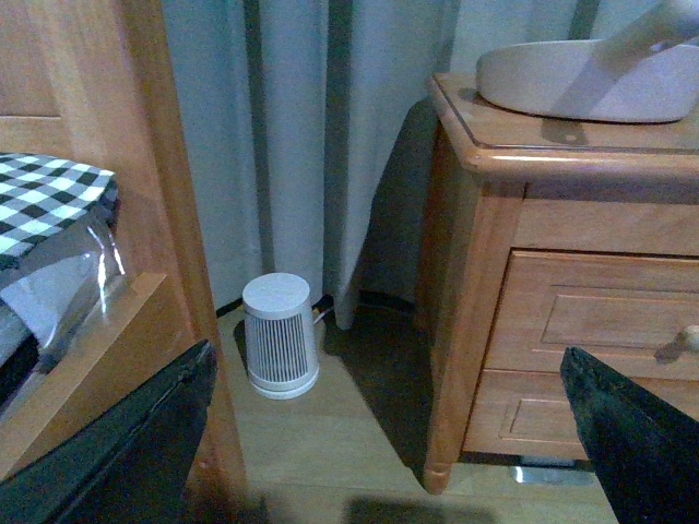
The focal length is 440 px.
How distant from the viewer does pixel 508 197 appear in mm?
352

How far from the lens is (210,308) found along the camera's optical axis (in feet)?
1.468

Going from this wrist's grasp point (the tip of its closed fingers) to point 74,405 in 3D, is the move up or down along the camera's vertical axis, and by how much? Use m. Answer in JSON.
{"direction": "down", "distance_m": 0.055}

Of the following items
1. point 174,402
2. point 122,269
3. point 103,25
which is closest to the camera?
point 174,402

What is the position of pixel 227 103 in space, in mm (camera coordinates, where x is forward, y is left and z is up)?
(681, 190, 259)

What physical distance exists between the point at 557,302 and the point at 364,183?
37.1 cm

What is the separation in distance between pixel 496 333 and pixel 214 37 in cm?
55.1

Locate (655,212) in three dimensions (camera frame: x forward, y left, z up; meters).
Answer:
(0.351, -0.249, 0.045)

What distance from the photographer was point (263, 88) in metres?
0.638

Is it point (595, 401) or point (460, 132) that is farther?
point (460, 132)

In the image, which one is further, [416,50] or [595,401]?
[416,50]

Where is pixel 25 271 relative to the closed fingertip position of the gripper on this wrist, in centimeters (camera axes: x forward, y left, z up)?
(13.7, 18.7, 2.0)

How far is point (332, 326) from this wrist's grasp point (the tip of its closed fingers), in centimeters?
79.9

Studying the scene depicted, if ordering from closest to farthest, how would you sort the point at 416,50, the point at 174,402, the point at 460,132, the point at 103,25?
the point at 174,402, the point at 103,25, the point at 460,132, the point at 416,50

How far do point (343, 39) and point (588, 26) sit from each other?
13.20 inches

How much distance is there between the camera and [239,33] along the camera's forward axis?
2.125 ft

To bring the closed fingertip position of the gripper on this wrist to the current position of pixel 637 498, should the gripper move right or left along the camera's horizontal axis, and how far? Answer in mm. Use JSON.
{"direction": "right", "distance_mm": 43}

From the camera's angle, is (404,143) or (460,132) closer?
(460,132)

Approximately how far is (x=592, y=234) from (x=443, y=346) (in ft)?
0.607

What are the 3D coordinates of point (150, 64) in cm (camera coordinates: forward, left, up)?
(28.5, 13.1, 13.4)

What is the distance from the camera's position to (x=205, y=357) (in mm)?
95

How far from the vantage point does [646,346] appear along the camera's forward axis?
0.397m

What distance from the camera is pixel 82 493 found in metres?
0.060

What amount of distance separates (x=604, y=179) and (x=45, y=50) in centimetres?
38.5

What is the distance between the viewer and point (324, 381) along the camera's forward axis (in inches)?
30.64

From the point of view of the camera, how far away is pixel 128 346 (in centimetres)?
29.0

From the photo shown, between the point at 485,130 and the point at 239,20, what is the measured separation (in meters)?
0.456
